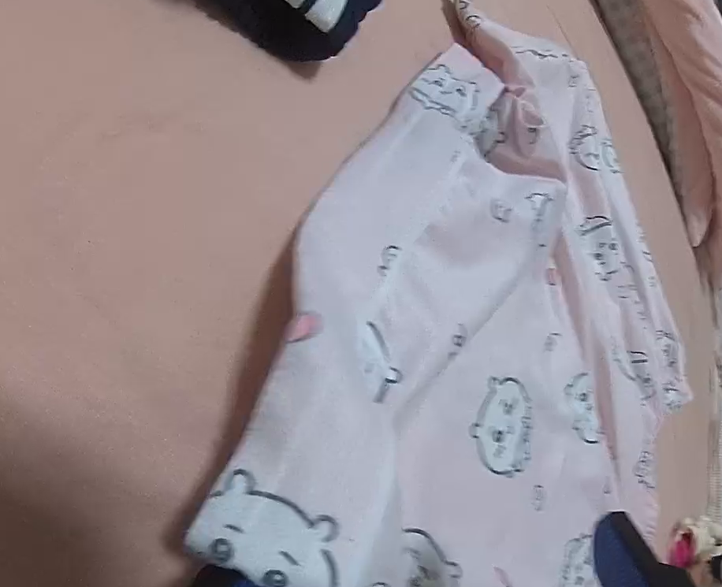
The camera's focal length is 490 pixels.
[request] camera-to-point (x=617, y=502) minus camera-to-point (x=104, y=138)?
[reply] ~5.0 in.
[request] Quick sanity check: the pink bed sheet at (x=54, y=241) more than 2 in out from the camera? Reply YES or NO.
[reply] YES.
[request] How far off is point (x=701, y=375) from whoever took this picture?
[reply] ~22.6 in.
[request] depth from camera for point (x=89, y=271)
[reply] ~3.8 in.
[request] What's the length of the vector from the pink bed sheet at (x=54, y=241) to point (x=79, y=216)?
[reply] ~0.3 in.
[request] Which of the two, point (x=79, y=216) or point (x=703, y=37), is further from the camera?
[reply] Point (x=703, y=37).
